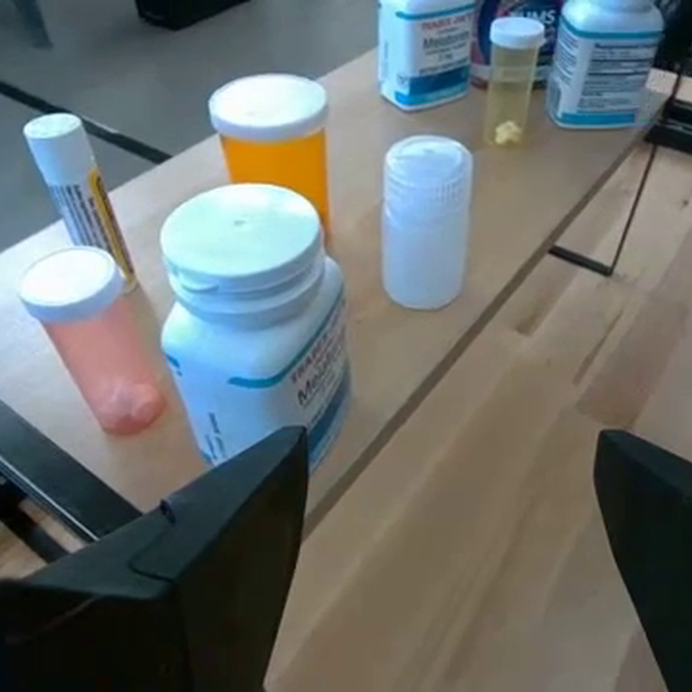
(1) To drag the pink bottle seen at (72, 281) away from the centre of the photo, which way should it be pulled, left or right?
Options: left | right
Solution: left
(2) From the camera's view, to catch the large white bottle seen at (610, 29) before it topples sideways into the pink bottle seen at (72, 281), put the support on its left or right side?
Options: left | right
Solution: left
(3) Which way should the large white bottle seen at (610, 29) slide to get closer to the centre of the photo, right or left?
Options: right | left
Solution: left
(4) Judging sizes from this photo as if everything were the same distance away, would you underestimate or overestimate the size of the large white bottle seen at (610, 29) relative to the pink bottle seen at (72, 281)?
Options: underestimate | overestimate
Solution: underestimate
